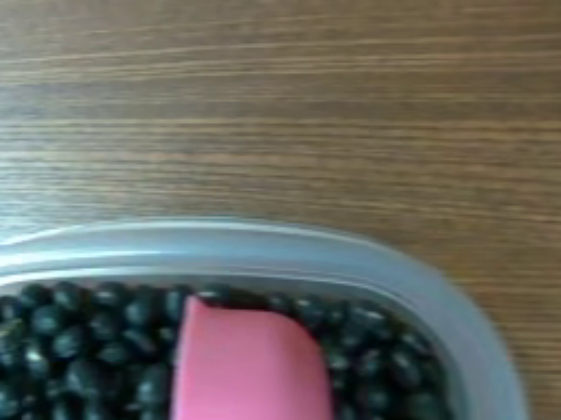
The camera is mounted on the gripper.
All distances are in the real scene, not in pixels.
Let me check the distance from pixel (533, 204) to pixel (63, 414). 14.9 centimetres.
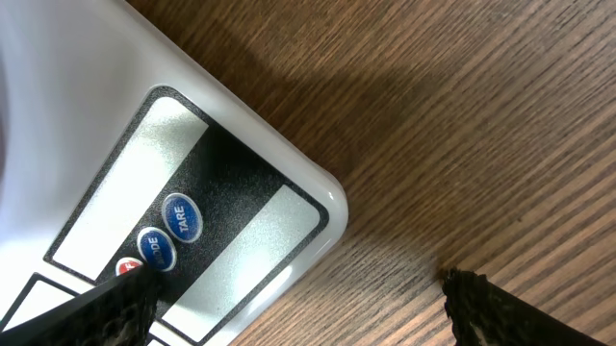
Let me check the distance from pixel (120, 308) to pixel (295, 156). 5.9 centimetres.
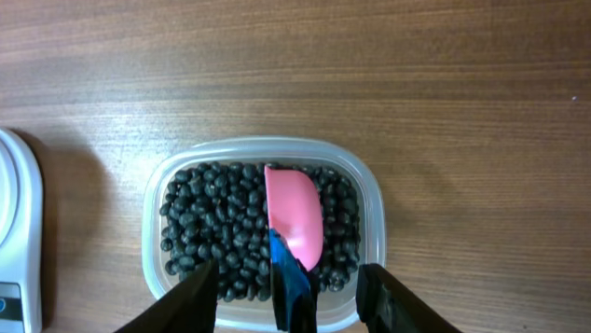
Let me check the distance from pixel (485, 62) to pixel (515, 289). 17.4 centimetres.
